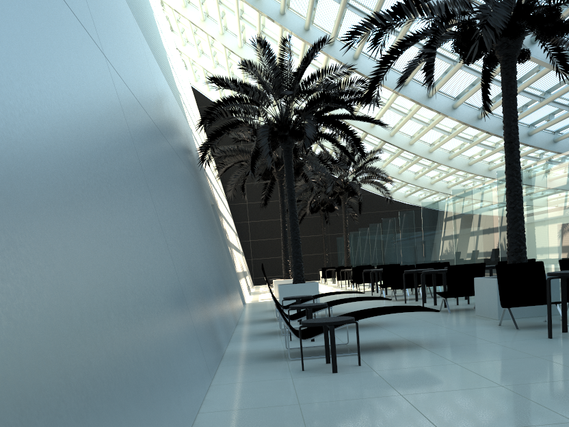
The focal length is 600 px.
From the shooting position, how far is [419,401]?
4.31m

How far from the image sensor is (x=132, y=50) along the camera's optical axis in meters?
9.05

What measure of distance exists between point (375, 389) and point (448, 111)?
18441 millimetres

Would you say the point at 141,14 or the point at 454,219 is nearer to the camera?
the point at 141,14

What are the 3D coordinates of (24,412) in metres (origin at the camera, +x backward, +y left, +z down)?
(-1.73, 0.79, 0.59)

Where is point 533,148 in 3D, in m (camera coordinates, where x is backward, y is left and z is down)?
(-23.57, -9.47, -2.41)

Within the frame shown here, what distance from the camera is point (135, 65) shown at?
8818 mm

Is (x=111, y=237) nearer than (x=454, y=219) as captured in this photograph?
Yes

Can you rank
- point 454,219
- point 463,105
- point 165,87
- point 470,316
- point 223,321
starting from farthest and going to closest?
point 463,105, point 454,219, point 165,87, point 470,316, point 223,321

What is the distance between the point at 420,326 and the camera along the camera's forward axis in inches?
358

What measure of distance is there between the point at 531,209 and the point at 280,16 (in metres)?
13.0

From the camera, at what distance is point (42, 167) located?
284 cm

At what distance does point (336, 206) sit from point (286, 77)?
2086 centimetres

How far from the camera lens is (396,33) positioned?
19044mm

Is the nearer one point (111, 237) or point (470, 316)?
point (111, 237)

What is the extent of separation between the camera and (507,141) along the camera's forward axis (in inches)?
392

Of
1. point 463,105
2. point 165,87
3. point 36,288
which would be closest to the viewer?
point 36,288

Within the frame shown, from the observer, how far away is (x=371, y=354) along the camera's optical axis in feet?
22.2

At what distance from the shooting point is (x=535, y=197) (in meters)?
11.7

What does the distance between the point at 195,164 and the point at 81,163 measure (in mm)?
12247

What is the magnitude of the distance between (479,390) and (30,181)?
357 cm

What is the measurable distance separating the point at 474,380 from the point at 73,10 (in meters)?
4.46

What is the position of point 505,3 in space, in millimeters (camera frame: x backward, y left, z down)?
(-8543, -2915, -2702)
